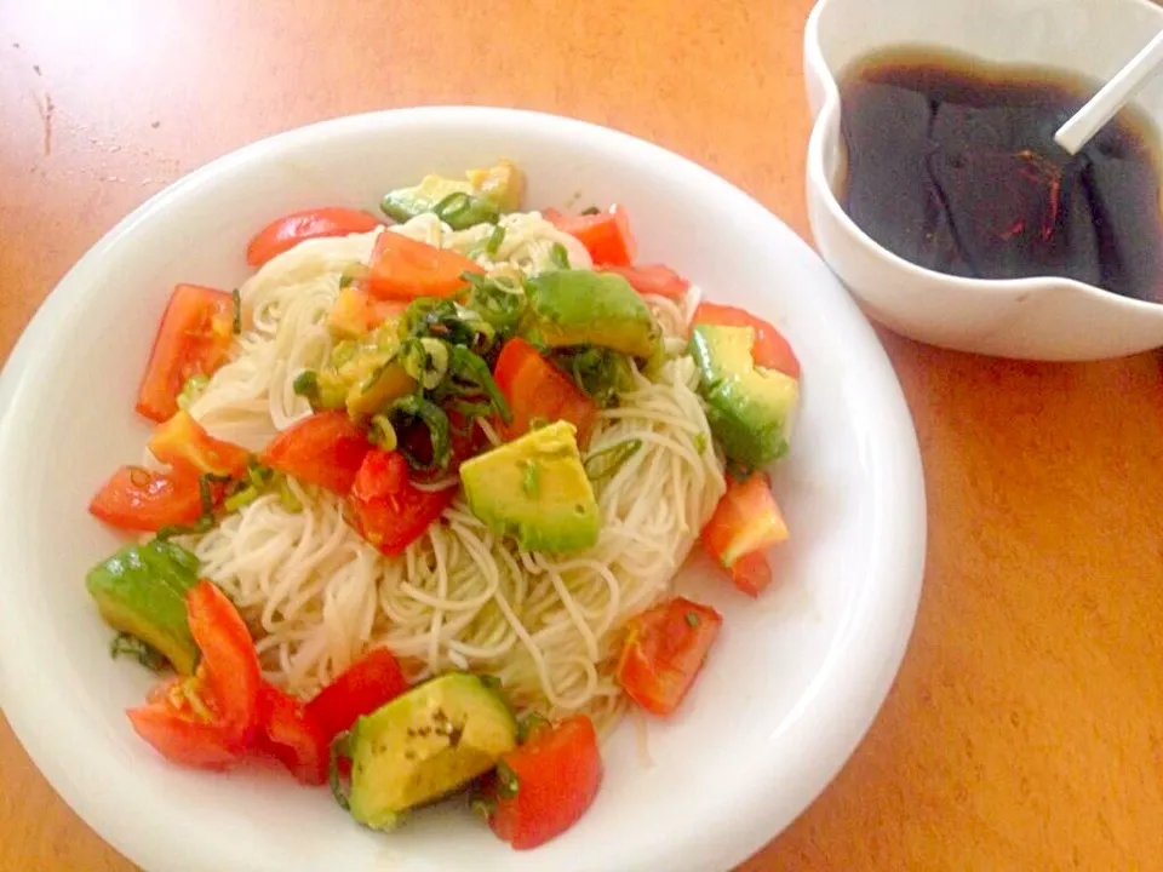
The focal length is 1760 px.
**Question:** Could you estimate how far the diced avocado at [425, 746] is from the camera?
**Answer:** 42.7 centimeters

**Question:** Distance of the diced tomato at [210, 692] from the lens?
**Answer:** 44.5 centimeters

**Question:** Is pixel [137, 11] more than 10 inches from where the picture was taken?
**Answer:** Yes

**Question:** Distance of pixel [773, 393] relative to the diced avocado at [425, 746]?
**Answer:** 13.7 centimeters

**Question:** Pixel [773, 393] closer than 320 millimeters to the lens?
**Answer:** No

